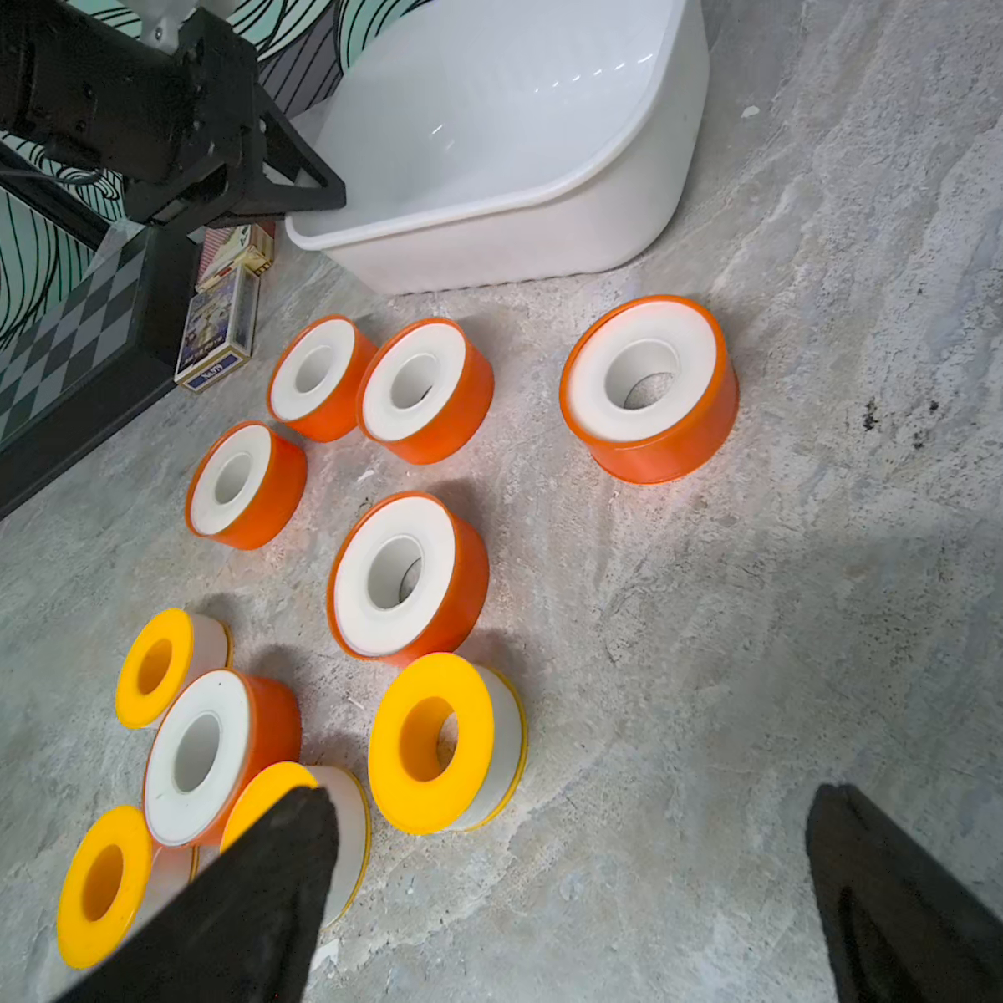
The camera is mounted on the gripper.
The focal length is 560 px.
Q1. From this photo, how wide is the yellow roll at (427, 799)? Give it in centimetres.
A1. I'd estimate 6.0 cm.

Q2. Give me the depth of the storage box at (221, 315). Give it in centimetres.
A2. Approximately 42.6 cm.

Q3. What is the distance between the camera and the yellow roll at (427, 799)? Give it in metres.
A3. 0.194 m, roughly.

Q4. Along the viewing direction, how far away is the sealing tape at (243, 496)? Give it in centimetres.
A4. About 31.0 cm.

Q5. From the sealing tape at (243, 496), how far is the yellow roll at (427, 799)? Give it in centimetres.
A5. It comes to 19.8 cm.

